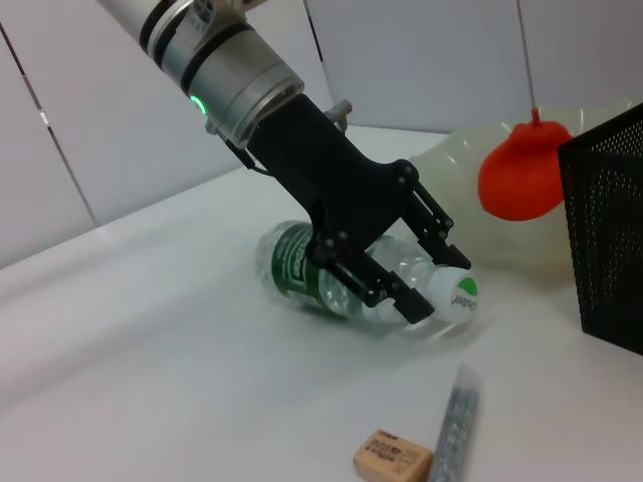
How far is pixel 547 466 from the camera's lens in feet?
0.88

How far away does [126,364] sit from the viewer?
465 millimetres

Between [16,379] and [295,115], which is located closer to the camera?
[295,115]

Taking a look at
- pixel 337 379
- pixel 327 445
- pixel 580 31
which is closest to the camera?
pixel 327 445

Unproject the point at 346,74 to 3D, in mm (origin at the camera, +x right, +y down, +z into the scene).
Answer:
(26, -248, 901)

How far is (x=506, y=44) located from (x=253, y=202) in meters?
0.34

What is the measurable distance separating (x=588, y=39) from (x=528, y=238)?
0.810 feet

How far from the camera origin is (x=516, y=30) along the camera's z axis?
602 mm

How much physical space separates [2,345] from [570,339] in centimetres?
49.0

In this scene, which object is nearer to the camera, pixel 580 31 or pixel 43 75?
pixel 580 31

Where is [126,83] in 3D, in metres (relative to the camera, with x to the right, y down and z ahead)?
(-0.272, -0.213, 0.824)

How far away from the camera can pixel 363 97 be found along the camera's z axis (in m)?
0.89

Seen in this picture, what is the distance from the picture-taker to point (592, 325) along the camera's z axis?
335 mm

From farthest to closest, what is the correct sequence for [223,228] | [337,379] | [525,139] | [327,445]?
[223,228]
[525,139]
[337,379]
[327,445]

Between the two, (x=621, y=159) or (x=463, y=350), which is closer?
(x=621, y=159)

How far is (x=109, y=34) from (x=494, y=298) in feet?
2.10

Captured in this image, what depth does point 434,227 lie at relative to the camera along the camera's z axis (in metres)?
0.36

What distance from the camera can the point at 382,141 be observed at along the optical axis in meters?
0.83

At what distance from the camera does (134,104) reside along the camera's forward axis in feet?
2.74

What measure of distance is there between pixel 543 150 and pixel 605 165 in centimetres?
18.2

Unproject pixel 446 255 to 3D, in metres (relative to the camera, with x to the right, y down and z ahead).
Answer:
(0.071, 0.008, 0.366)

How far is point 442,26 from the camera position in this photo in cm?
68.8

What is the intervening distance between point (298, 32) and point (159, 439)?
2.287 ft
